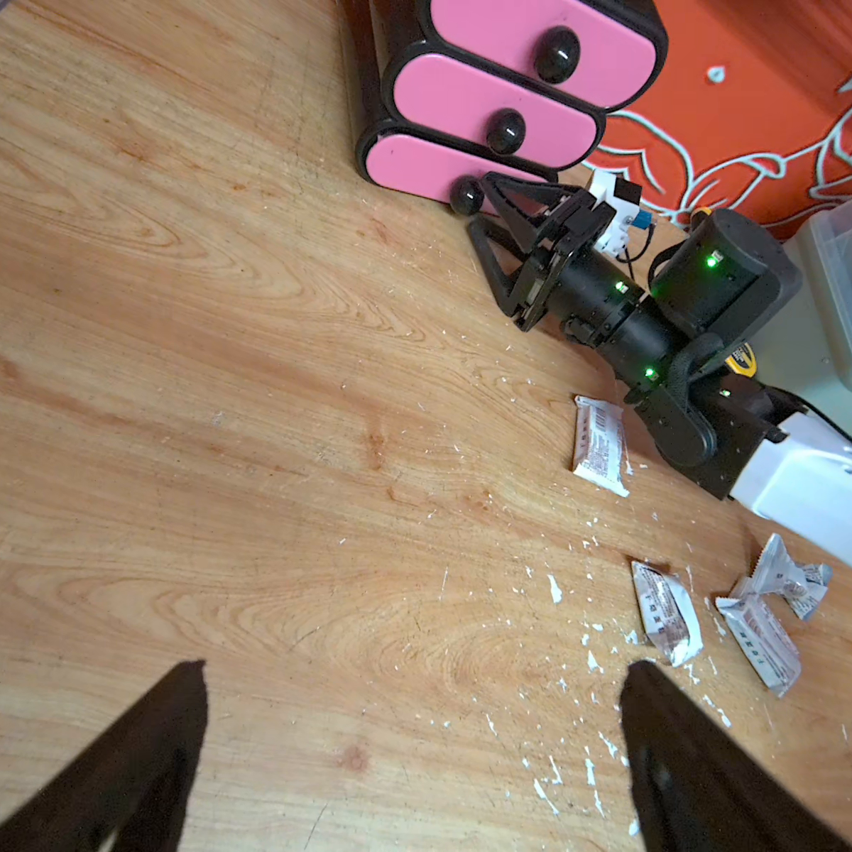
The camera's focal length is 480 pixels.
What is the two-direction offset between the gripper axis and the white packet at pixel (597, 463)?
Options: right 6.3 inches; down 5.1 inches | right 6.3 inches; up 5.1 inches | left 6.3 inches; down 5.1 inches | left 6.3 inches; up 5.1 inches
right 6.3 inches; down 5.1 inches
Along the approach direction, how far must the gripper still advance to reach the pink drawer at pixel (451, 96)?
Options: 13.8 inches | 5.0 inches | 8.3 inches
13.8 inches
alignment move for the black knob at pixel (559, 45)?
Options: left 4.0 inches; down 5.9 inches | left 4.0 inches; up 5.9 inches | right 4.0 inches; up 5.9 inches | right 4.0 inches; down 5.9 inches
right 4.0 inches; up 5.9 inches
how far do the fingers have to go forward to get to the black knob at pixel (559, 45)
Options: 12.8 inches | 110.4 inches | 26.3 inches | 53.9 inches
12.8 inches
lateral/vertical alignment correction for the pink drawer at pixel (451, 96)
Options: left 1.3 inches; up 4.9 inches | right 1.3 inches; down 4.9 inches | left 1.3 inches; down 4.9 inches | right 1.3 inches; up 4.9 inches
right 1.3 inches; up 4.9 inches
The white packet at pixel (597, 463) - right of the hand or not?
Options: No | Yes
Yes
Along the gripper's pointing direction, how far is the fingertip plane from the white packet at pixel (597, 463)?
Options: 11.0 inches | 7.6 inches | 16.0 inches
11.0 inches
